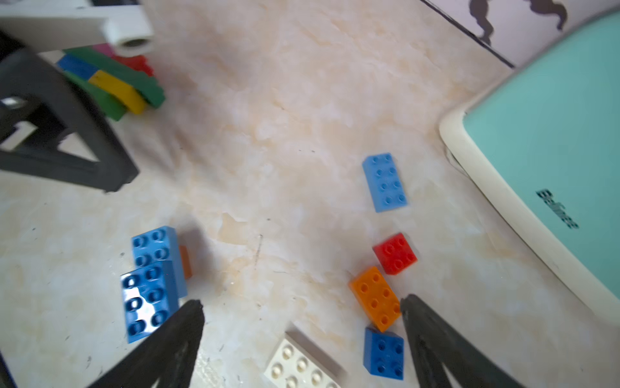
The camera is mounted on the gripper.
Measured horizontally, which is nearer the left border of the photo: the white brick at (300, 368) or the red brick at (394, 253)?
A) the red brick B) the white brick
B
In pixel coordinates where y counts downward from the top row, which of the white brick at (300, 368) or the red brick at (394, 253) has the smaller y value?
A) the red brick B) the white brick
A
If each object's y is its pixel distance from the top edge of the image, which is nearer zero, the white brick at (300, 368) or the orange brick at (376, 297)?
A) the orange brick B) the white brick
A
